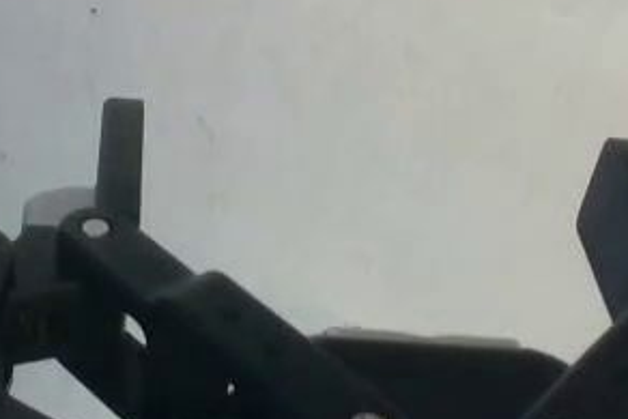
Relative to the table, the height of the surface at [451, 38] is 0 mm.
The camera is 388 mm above the table.
